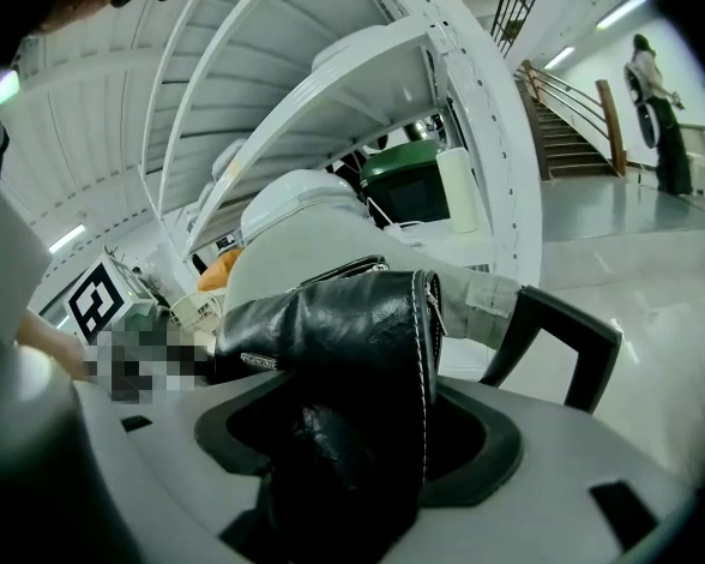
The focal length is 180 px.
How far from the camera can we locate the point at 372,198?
534 mm

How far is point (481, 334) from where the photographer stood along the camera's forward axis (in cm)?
21.5

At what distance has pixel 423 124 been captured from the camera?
25.24 inches

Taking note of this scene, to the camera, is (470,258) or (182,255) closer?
(470,258)

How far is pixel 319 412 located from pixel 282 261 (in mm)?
270

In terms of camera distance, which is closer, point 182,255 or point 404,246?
point 404,246

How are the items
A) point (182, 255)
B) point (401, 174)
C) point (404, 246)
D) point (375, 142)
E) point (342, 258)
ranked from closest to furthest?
1. point (404, 246)
2. point (342, 258)
3. point (401, 174)
4. point (375, 142)
5. point (182, 255)

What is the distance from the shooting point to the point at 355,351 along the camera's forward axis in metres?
0.09

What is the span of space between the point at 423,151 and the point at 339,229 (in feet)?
1.22

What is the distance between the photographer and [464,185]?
310 mm

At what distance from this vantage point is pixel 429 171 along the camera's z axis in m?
0.42

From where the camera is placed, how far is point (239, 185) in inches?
24.61

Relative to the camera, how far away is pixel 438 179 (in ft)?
1.40

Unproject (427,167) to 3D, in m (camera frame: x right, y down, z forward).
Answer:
(0.200, -0.306, 0.420)

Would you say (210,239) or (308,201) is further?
(210,239)

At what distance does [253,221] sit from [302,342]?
0.45 m

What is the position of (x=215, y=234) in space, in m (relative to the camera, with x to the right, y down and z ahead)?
(-1.099, -0.386, 1.228)

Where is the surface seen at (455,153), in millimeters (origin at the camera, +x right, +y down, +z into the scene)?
(203, -255, 289)

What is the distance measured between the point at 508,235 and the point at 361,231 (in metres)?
0.27

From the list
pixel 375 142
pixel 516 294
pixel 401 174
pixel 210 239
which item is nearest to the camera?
pixel 516 294

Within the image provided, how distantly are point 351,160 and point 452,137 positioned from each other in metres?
0.53

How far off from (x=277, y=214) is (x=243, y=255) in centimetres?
13.2

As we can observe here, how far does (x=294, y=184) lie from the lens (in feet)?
1.21
